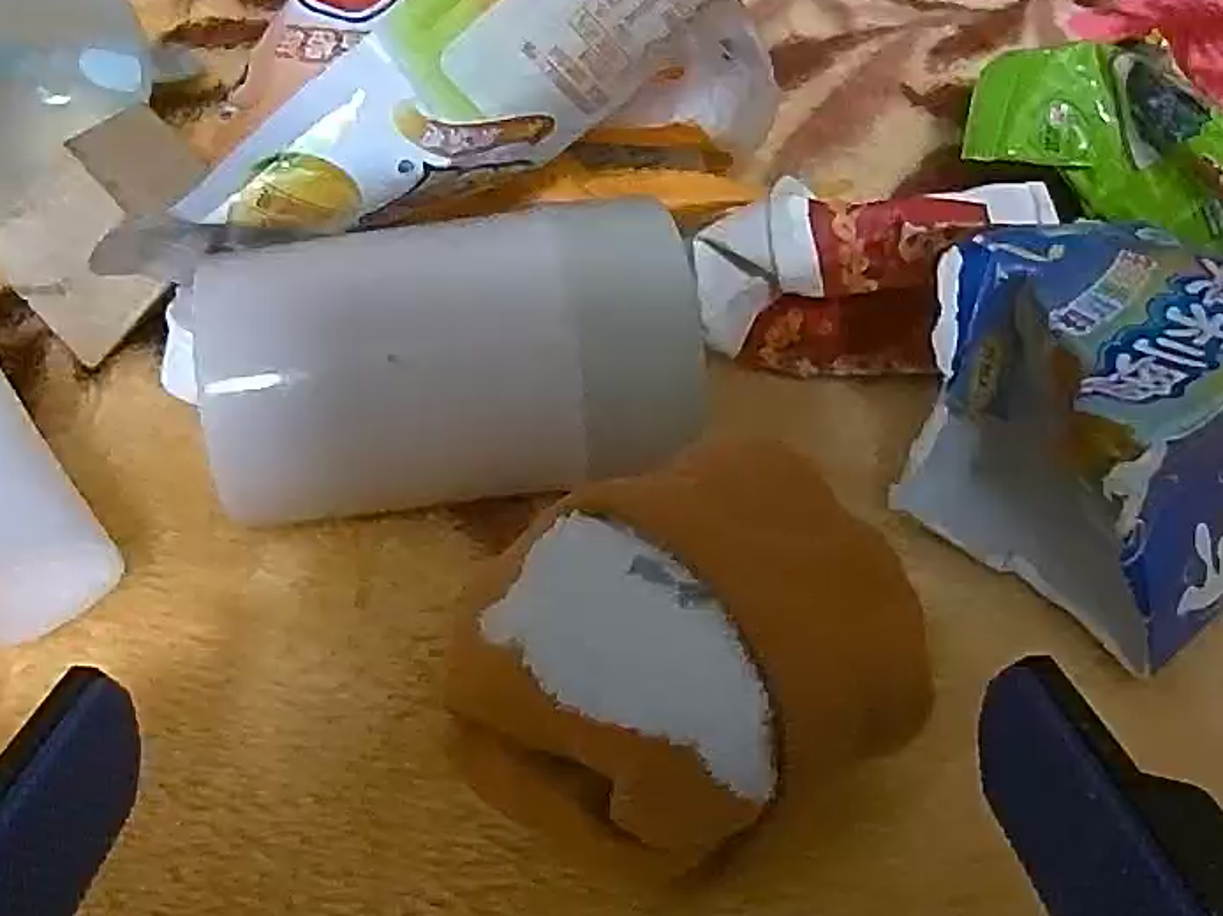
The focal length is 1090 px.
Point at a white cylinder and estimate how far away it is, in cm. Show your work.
Location: (453, 361)
Edges: (195, 393), (700, 328)
Apparent size = sqrt((700 - 195)^2 + (393 - 328)^2) = 509 px
Physical size: about 7.7 cm
Depth = focal length * physical size / apparent size = 1090 * 7.7 / 509 = 16.5 cm
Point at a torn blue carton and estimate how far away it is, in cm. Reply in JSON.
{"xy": [1158, 423], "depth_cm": 12.8}
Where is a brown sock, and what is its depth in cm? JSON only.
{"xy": [700, 652], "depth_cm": 10.8}
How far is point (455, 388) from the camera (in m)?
0.161
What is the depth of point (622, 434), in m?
0.167
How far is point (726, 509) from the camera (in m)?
0.119
